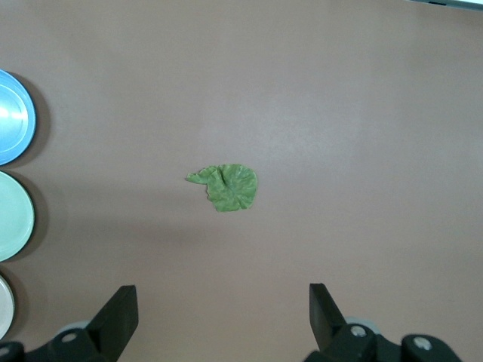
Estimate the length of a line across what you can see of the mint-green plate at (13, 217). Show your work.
Actual size ~ 14.7 cm
Edge pixels: (17, 181), (17, 253)
Apparent size = 253 - 181 = 72 px
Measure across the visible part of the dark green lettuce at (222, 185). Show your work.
Actual size ~ 9.8 cm
Edge pixels: (220, 165), (225, 211)
Apparent size = sqrt((225 - 220)**2 + (211 - 165)**2) = 46 px
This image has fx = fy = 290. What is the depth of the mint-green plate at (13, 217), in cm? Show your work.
Depth = focal length * actual size / apparent size = 290 * 14.7 / 72 = 59.2 cm
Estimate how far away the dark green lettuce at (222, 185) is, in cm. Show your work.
Depth = focal length * actual size / apparent size = 290 * 9.8 / 46 = 61.8 cm
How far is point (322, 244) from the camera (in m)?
0.643
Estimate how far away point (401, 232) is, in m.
0.648
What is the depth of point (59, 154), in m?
0.604
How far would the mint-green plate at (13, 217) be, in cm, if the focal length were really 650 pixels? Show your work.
Depth = focal length * actual size / apparent size = 650 * 14.7 / 72 = 132.7 cm
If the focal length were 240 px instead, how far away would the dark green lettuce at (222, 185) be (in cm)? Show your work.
Depth = focal length * actual size / apparent size = 240 * 9.8 / 46 = 51.1 cm
